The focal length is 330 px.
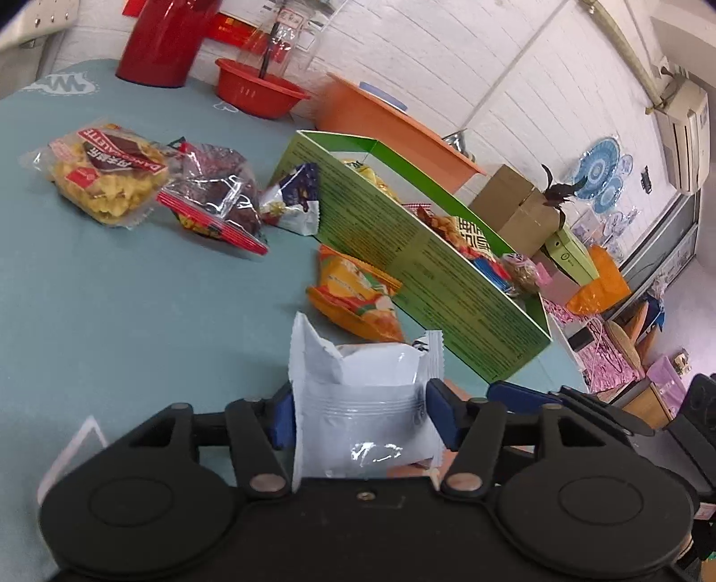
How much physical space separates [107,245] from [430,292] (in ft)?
0.764

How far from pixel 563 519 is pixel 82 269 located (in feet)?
0.700

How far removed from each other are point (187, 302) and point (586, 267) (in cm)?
125.3

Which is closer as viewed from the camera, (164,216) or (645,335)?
(164,216)

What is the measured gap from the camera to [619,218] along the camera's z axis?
1.325 metres

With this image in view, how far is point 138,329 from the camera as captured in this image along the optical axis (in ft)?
0.435

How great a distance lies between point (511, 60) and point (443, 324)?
794mm

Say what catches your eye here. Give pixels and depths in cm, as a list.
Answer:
- white packet (365,403): 13.6 cm
- green box (416,251): 25.2 cm
- teal tablecloth (134,314): 13.5 cm
- orange packet (358,300): 20.8 cm

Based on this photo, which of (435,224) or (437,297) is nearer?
(437,297)

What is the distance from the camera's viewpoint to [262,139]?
0.390 m

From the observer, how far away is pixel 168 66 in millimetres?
343

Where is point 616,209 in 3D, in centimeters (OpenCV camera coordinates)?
(124.3, -48.5, 125.7)

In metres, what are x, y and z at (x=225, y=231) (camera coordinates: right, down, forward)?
(-0.088, -0.047, 0.191)

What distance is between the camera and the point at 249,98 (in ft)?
1.378

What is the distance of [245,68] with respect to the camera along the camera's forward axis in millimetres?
440

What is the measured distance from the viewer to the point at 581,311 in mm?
1244

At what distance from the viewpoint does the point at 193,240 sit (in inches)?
7.64

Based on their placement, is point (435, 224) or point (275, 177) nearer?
point (275, 177)
